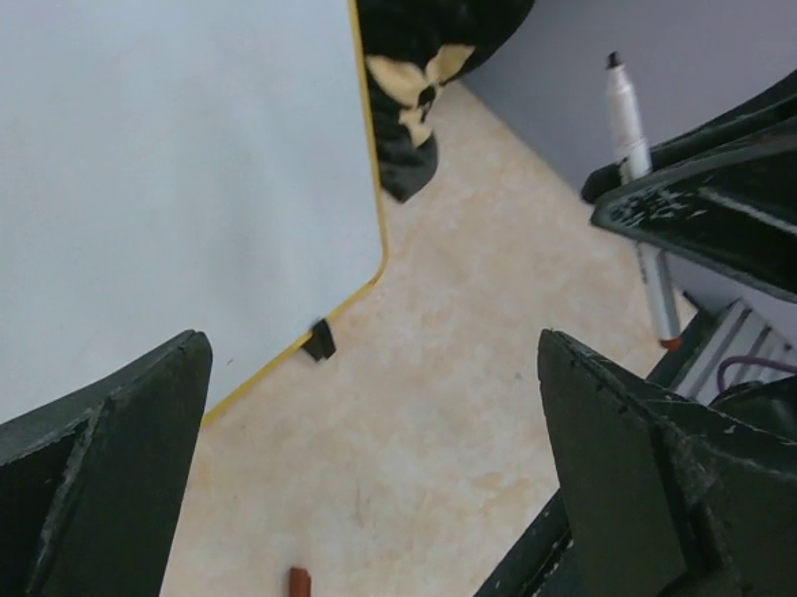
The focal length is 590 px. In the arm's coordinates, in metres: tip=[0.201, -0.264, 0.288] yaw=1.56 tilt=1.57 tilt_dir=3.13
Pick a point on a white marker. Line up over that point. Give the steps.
White marker: pixel (632, 154)
Spot straight below the gripper: (216, 582)
Offset right in the picture ≈ 0.086 m
Offset up in the picture ≈ 0.081 m
Picture right, in the arm's axes = (cos(yaw), sin(yaw)) = (cos(1.56), sin(1.56)) = (0.011, 1.000)
Picture up, in the arm's axes = (-sin(yaw), cos(yaw)) = (-1.000, 0.011)
Move = offset right · picture right + offset up · picture up = 0.086 · (0.011, 1.000) + 0.081 · (-1.000, 0.011) = (-0.080, 0.087) m
Target = tip + move = (0.201, -0.264) + (-0.080, 0.087) = (0.121, -0.177) m
Distance to move = √((-0.080)² + 0.087²) = 0.118 m
Lined up to begin with (within 0.02 m)? 0.118 ≥ 0.02, so no
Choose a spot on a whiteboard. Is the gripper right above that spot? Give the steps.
Whiteboard: pixel (79, 166)
Spot straight below the gripper: (216, 582)
Offset right in the picture ≈ -0.113 m
Offset up in the picture ≈ 0.134 m
Picture right, in the arm's axes = (cos(yaw), sin(yaw)) = (cos(1.56), sin(1.56)) = (0.011, 1.000)
Picture up, in the arm's axes = (-sin(yaw), cos(yaw)) = (-1.000, 0.011)
Move = offset right · picture right + offset up · picture up = -0.113 · (0.011, 1.000) + 0.134 · (-1.000, 0.011) = (-0.135, -0.112) m
Target = tip + move = (0.201, -0.264) + (-0.135, -0.112) = (0.066, -0.376) m
Distance to move = √((-0.135)² + (-0.112)²) = 0.175 m
Lined up (within 0.02 m)? 0.175 ≥ 0.02, so no
